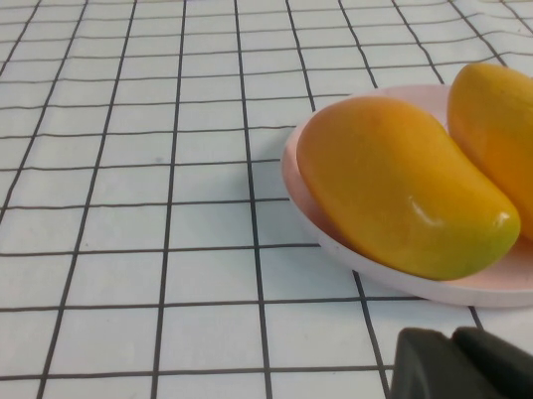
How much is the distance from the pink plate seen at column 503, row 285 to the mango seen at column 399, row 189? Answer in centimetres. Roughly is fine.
8 cm

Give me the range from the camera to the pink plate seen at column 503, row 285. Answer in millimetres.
286 mm

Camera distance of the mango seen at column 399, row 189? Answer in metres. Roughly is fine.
0.26 m

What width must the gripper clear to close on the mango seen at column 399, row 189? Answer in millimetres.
65 mm

